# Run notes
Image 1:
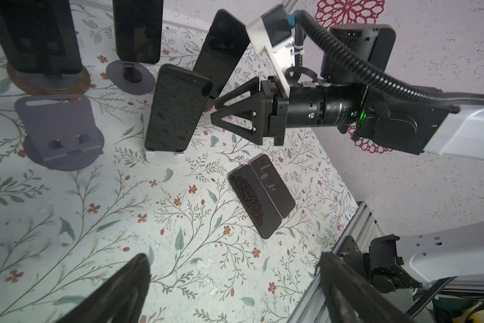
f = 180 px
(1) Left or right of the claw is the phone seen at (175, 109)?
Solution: left
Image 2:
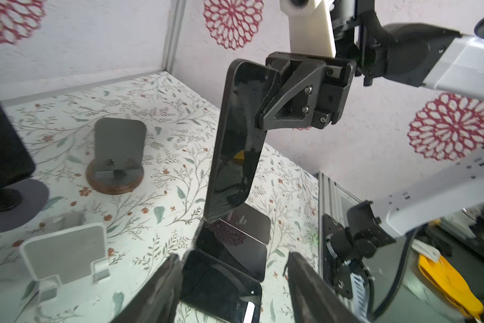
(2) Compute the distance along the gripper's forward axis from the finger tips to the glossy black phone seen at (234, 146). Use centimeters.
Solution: 9.5 cm
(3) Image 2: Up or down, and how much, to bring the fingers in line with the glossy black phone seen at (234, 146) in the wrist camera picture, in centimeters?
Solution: 2.3 cm up
